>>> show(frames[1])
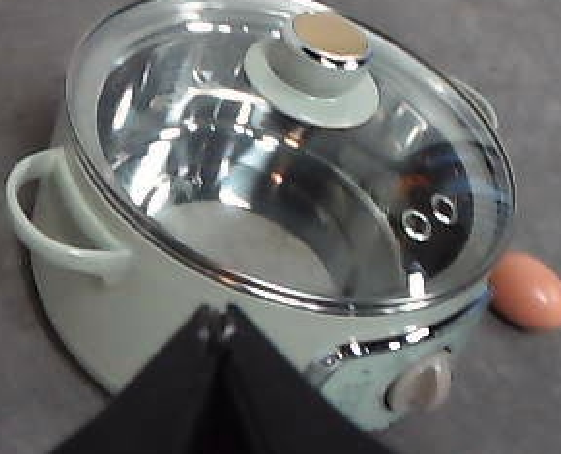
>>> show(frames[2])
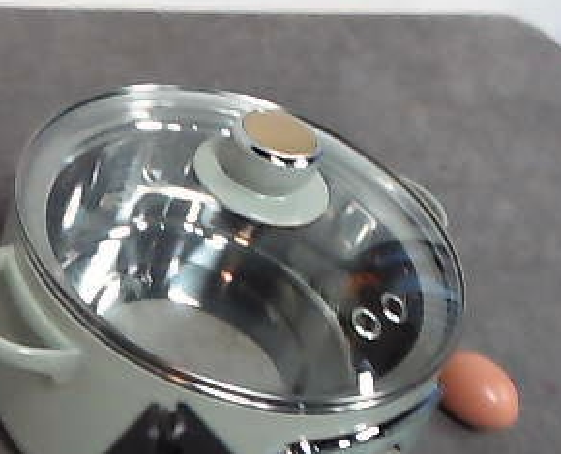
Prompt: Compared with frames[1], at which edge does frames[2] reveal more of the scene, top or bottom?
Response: top

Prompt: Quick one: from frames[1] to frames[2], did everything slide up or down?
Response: down

